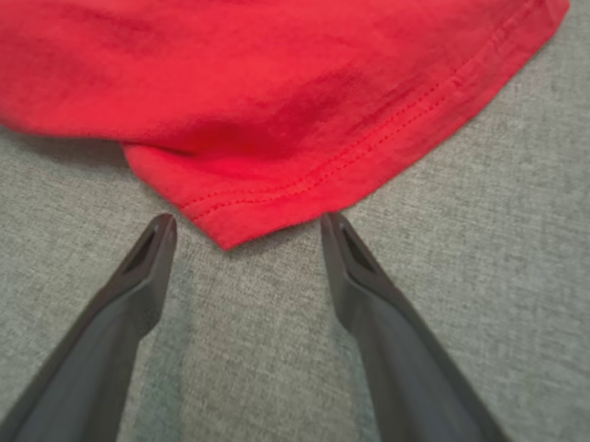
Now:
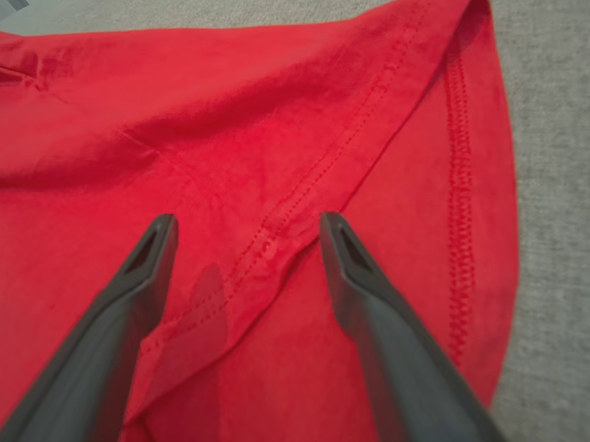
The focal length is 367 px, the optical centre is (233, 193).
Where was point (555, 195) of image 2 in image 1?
out of view
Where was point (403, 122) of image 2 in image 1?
[490, 85]
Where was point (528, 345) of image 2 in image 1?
out of view
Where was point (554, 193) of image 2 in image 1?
out of view
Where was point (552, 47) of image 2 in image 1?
out of view
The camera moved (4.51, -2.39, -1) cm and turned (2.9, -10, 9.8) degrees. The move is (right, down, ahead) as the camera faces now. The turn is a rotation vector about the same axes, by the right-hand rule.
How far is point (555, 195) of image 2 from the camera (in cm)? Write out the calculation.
Same point in image 1: out of view, so can't triangulate
Estimated depth ≈ 8.9 cm
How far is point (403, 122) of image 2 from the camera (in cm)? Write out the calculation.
Same point in image 1: (490, 85)
Lens distortion: small
Without the rotation = (490, 85) rotated by (-2.9, 10, -9.8) degrees = (568, 37)
Shift in x = 568 − 403 = 165 px
Pixels from centre = 568 − 233 = 335 px
Depth = (focal length × move right − pixels from centre × move ahead) / shift = (367 × 4.51 − 335 × (-1)) / 165 = (1655.17 − (-335)) / 165 = 1990.17 / 165 = 12.1 cm
